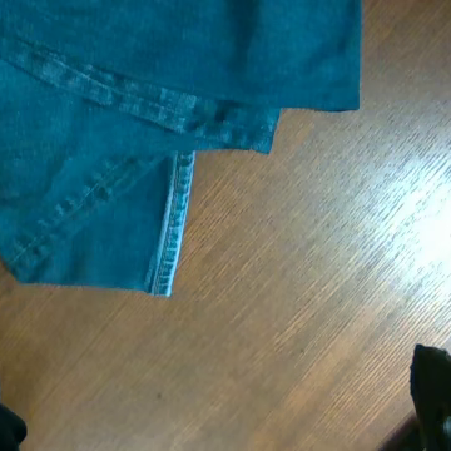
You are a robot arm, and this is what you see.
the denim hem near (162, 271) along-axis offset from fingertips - 0.18 metres
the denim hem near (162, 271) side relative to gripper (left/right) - left
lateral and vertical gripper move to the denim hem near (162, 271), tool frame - 0.02 metres left; 0.08 metres down
